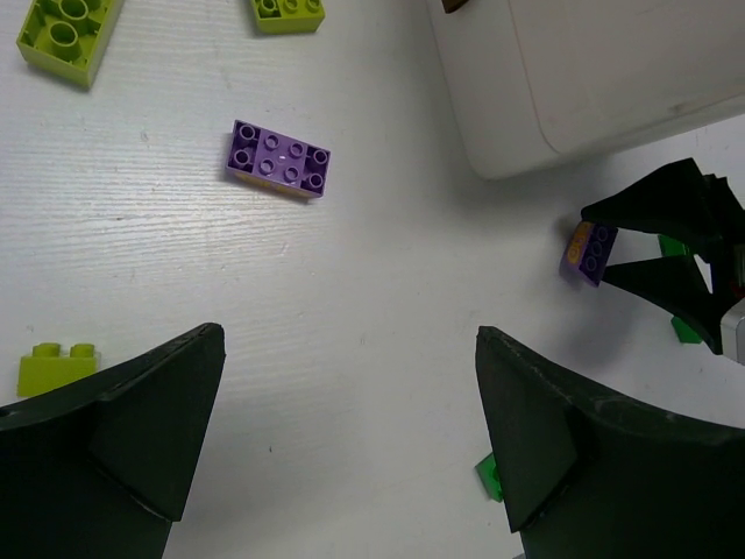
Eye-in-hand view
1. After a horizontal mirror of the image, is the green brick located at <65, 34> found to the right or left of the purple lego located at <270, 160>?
right
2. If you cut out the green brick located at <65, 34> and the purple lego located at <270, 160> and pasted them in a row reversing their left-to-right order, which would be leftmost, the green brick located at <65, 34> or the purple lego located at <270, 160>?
the purple lego
